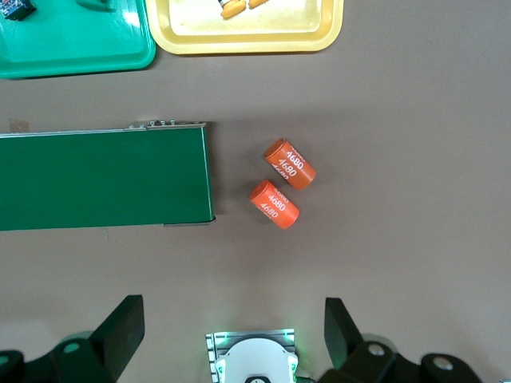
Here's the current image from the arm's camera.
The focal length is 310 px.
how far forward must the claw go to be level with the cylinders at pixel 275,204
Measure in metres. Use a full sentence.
In the pointing direction, the distance still to close between the jaws and the cylinders at pixel 275,204 is 0.356 m.
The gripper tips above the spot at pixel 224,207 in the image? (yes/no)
No.
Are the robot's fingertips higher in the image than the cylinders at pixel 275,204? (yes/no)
No.
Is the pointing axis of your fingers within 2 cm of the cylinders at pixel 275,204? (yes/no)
no
